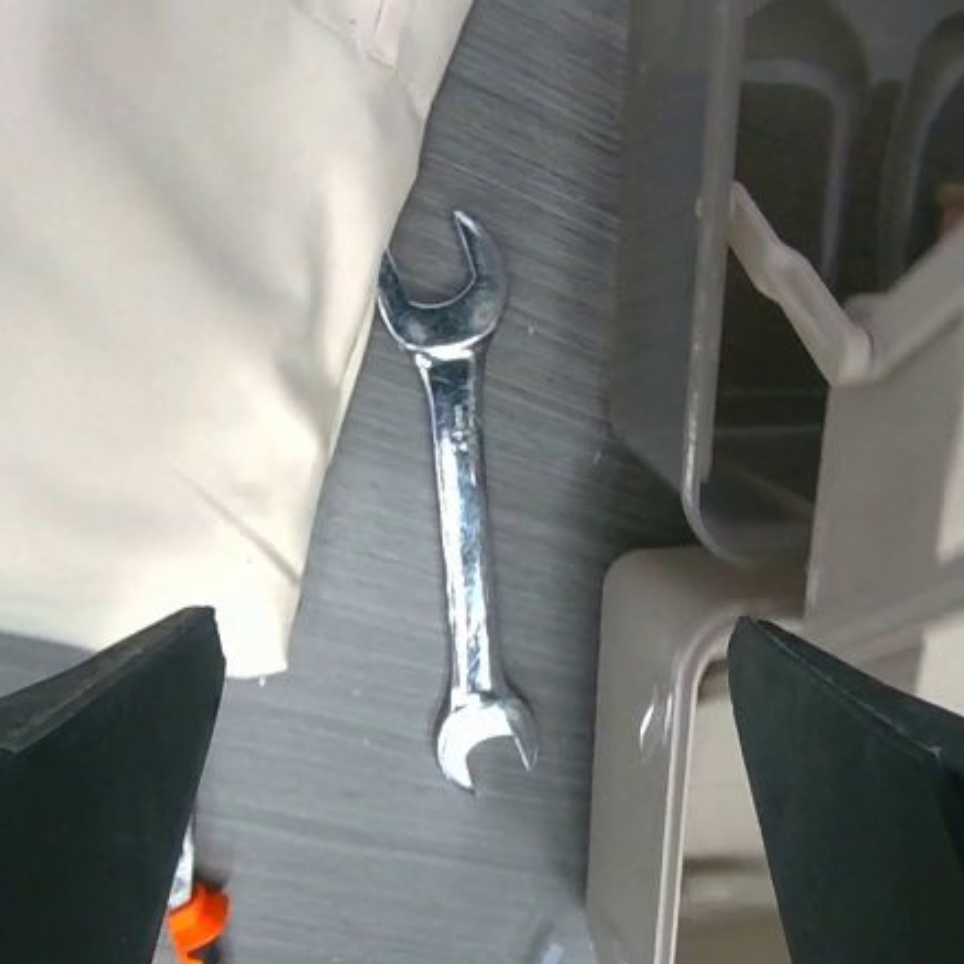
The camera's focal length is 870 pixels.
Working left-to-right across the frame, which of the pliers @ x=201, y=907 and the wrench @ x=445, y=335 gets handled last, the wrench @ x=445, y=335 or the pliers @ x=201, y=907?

the wrench

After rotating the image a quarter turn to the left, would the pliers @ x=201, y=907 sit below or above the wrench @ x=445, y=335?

below

